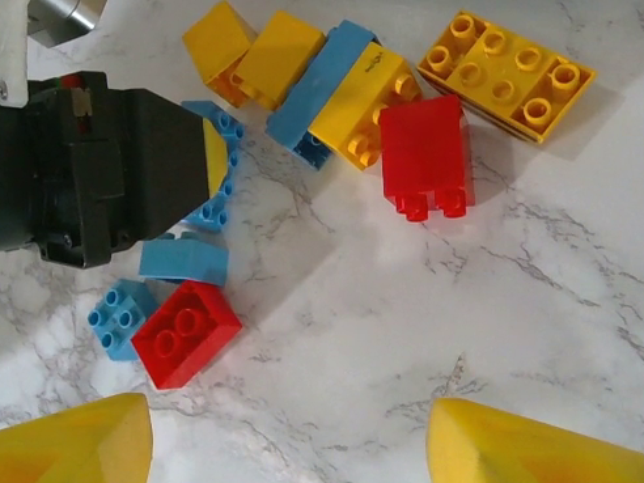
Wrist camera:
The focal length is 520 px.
If the yellow brick at pixel column 276, row 62 slides left in the image, does the sideways gap between it and the yellow lego at pixel column 520, row 83 get smaller?
A) no
B) yes
Answer:
A)
When the yellow lego at pixel column 520, row 83 is spotted before the yellow brick at pixel column 276, row 62 during a straight side-to-side glance across the photo, toward which side, left or right, is the glance moving?
A) right
B) left
Answer:
B)
